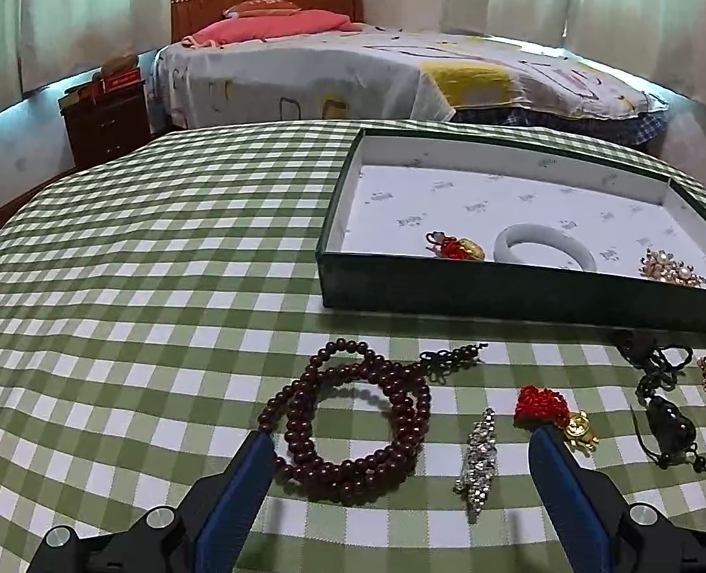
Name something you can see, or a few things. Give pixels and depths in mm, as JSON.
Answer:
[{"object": "green-and-white checked cloth", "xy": [92, 314], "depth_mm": 212}]

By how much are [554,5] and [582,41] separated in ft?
0.757

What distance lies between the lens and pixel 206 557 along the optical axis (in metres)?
0.062

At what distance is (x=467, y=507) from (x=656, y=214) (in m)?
0.363

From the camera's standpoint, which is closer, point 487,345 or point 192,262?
point 487,345

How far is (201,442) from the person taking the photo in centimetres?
14.7

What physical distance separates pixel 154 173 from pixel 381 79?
0.425 m

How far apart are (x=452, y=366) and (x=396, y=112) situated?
1.843 feet

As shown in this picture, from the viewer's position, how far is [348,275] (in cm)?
19.1

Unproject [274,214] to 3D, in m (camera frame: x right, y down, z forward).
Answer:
(-0.059, -0.054, 0.292)

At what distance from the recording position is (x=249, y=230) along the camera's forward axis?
276 millimetres

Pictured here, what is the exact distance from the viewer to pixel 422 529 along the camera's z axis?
11.8 cm

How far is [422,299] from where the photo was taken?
197 millimetres

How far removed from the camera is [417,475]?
135mm

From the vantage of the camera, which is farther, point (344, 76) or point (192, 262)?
point (344, 76)

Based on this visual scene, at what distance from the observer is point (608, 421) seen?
0.145m

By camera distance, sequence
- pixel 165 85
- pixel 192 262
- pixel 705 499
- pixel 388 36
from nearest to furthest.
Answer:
1. pixel 705 499
2. pixel 192 262
3. pixel 388 36
4. pixel 165 85

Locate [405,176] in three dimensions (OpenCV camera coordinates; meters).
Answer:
(0.044, -0.097, 0.338)
